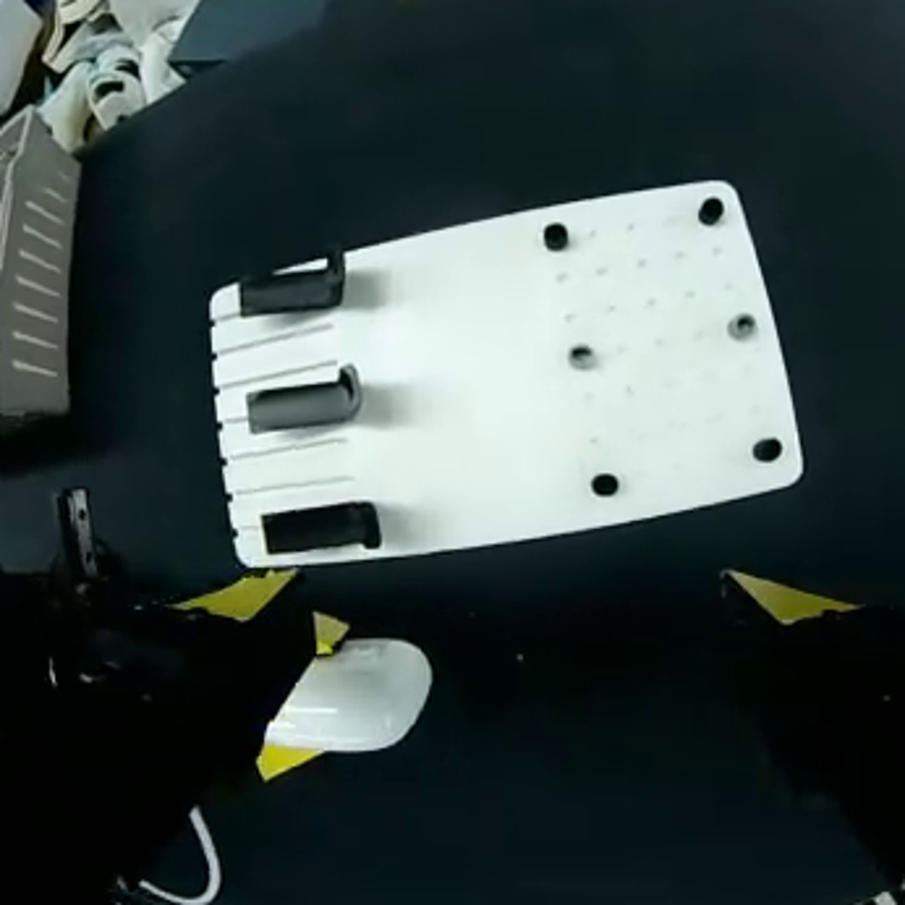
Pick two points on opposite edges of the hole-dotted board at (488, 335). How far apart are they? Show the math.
Actual size ≈ 15.7 cm
Edges: (468, 225), (526, 536)
Size in pixels = √((526 − 468)² + (536 − 225)²) = 316 px
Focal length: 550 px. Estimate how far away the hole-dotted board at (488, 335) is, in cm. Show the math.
Depth = focal length × actual size / size in pixels = 550 × 15.7 / 316 = 27.3 cm
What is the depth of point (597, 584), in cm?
25.4
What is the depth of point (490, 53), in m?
0.297
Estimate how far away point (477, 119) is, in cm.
29.1
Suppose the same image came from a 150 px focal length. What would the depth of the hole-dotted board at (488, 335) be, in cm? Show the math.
Depth = focal length × actual size / size in pixels = 150 × 15.7 / 316 = 7.5 cm
